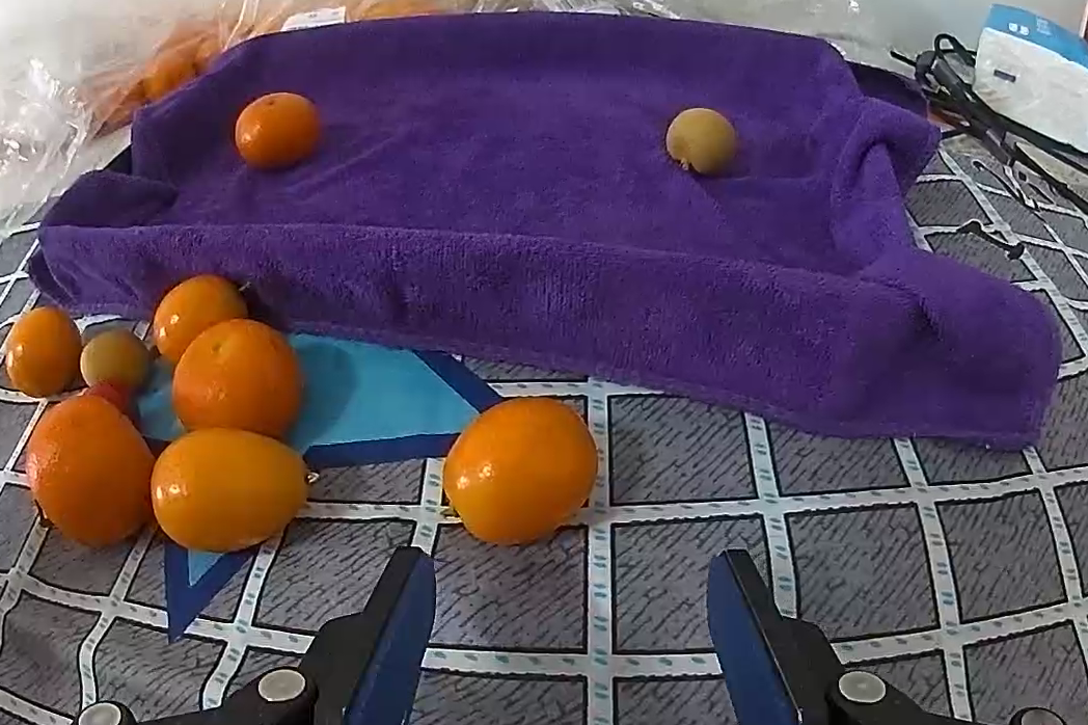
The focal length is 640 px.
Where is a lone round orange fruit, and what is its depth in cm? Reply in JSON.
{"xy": [520, 470], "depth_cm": 13.6}
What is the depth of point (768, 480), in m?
0.157
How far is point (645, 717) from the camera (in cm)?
12.1
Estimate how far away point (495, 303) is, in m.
0.171
